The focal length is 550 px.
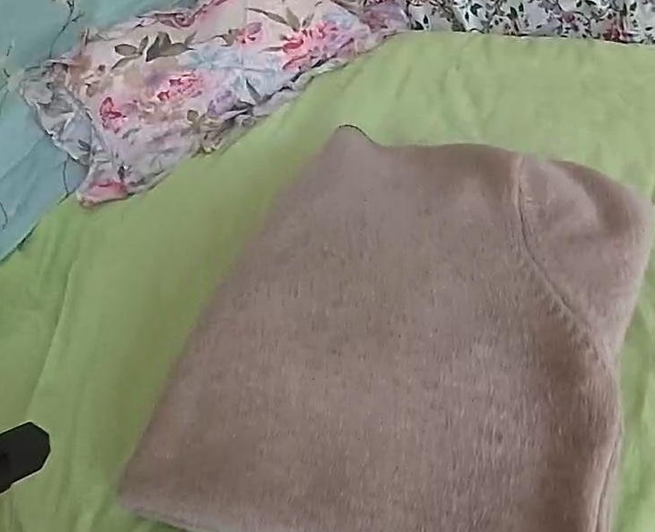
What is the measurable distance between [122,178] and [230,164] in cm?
14.4

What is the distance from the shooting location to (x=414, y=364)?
0.763 feet

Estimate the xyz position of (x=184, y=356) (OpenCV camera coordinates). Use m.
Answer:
(-0.077, 0.046, 0.283)

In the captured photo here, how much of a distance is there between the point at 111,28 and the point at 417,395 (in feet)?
2.02

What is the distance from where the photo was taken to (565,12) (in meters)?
0.55

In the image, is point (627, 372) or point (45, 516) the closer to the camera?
point (627, 372)

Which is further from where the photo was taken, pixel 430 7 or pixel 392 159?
pixel 430 7

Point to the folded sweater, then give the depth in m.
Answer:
[401,371], 0.233 m

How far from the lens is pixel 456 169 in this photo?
13.69 inches

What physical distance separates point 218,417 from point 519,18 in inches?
22.55

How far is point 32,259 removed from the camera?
0.55 metres

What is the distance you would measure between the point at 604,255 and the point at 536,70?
336mm

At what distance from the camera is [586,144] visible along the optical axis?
0.42m

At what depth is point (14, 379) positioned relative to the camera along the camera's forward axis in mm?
403

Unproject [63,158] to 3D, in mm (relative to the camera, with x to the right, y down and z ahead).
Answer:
(-330, -149, 632)

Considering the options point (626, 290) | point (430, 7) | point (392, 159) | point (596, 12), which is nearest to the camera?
point (626, 290)

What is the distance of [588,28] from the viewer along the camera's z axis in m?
0.55

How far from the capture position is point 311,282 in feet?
0.93
